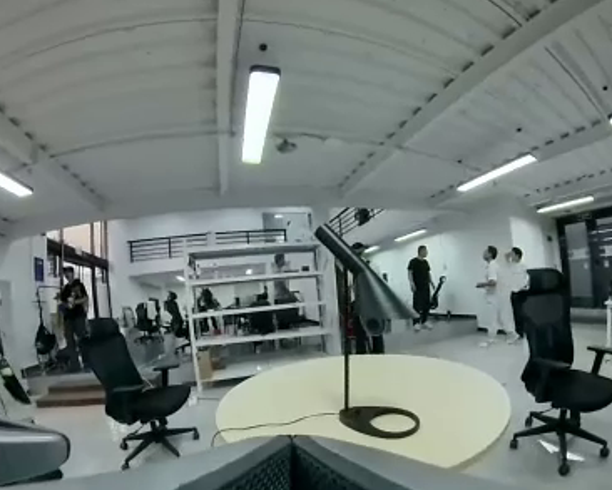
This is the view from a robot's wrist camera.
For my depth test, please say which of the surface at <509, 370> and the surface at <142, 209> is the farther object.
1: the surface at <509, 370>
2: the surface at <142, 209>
2
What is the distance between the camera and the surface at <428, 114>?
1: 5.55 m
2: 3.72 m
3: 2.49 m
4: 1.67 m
3
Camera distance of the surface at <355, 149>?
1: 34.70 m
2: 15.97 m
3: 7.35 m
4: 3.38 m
4
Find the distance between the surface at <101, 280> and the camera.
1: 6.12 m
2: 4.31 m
1
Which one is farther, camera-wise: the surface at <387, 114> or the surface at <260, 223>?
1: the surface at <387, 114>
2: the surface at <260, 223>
2
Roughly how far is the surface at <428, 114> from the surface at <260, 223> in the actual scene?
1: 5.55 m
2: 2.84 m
1
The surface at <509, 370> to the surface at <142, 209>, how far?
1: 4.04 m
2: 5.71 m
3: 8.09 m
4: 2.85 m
2
